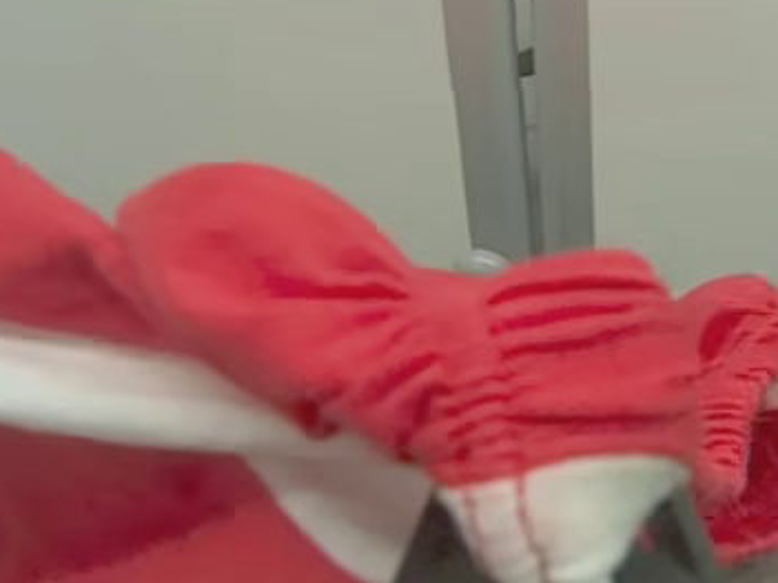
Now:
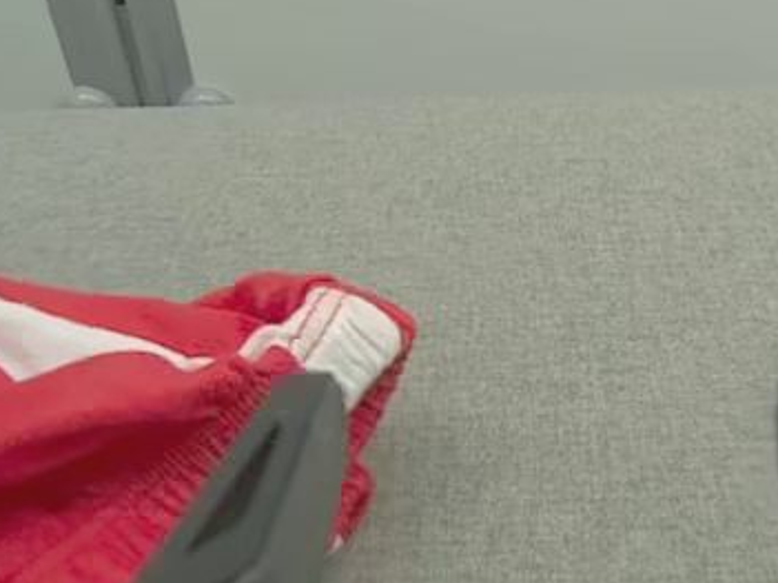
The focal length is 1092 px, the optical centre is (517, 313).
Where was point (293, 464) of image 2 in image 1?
moved
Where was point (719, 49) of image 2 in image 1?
out of view
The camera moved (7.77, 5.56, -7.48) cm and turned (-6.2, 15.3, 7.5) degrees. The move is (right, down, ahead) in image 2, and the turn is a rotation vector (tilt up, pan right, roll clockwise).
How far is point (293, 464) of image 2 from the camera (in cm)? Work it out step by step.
In image 1: it moved, so can't triangulate
Depth by eye ≈ 9.4 cm
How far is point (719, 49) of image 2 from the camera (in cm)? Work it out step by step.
In image 1: out of view, so can't triangulate
Depth by eye ≈ 70.3 cm
